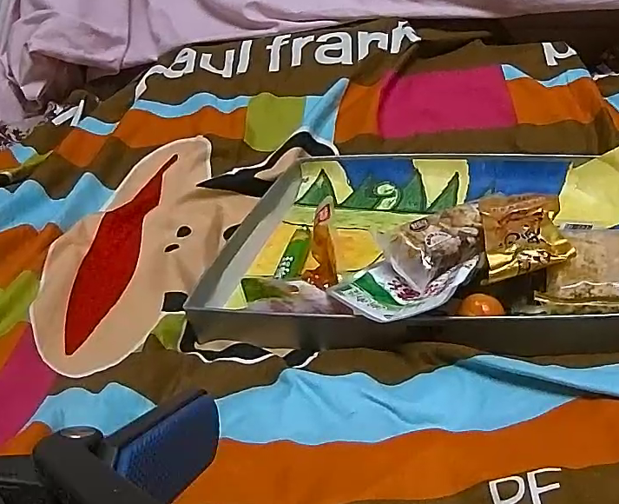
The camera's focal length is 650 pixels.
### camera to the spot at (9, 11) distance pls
approximately 966 mm

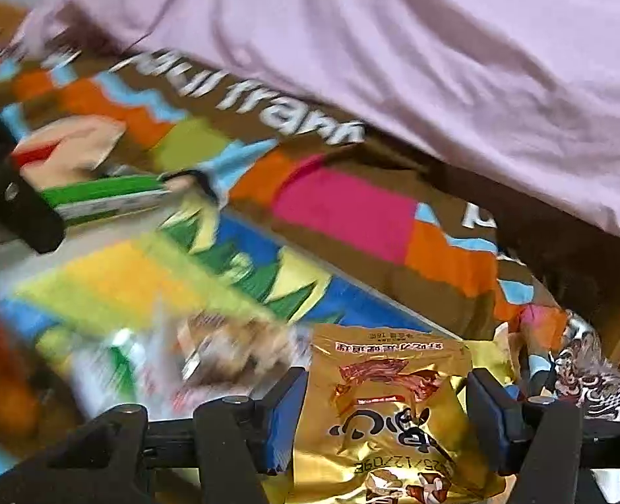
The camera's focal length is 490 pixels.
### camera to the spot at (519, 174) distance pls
approximately 565 mm

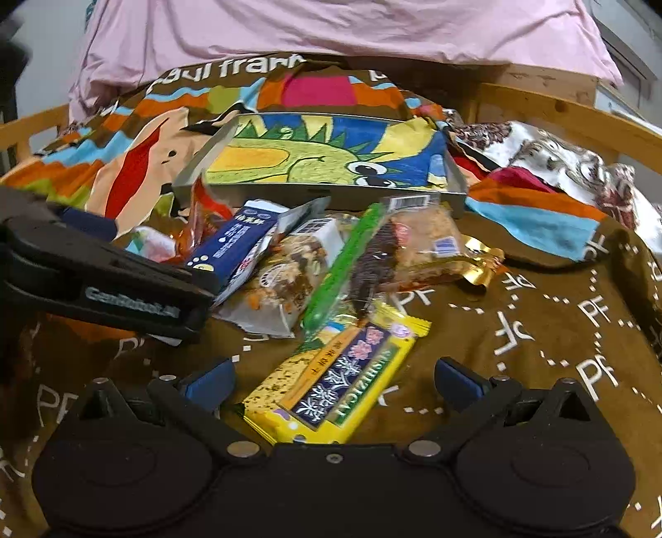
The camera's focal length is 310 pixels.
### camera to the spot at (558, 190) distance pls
approximately 274 mm

